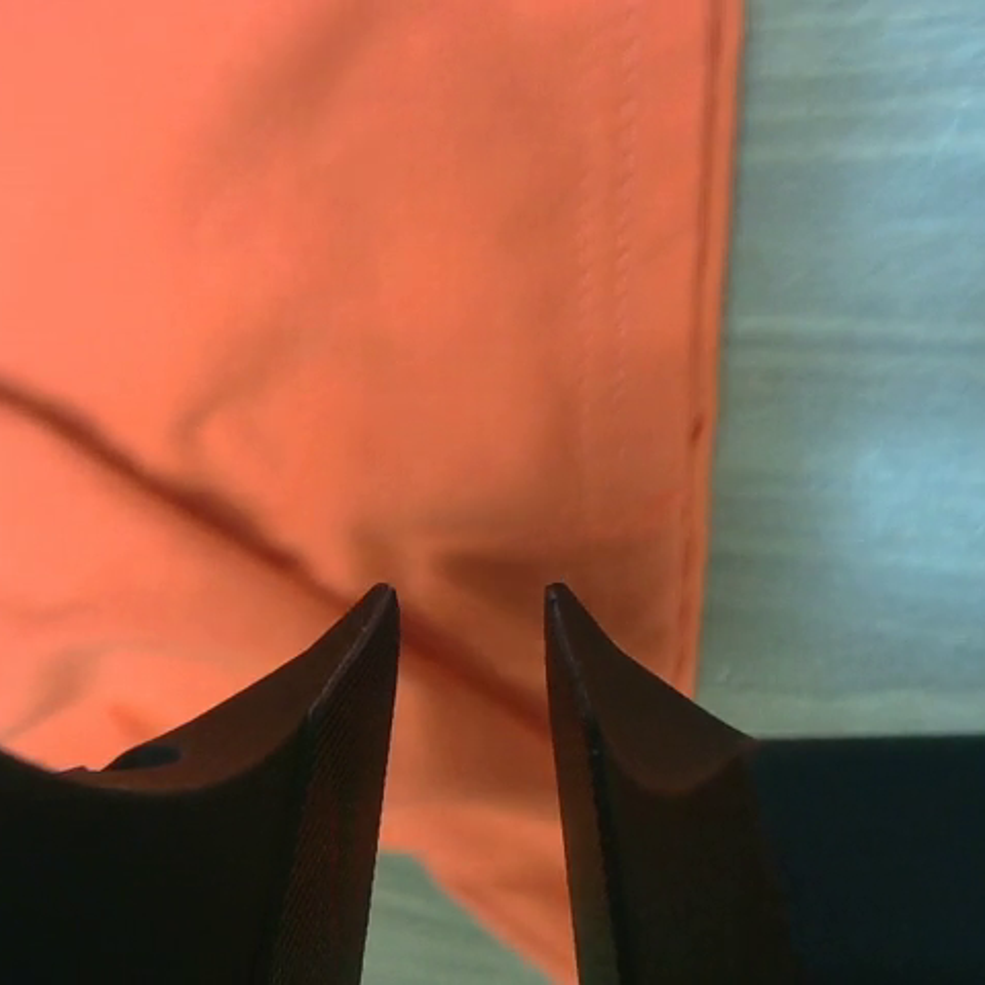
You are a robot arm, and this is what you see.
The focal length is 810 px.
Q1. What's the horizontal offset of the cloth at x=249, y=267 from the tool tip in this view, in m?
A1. 0.041 m to the left

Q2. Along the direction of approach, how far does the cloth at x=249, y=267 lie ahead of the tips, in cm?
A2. 5.0 cm

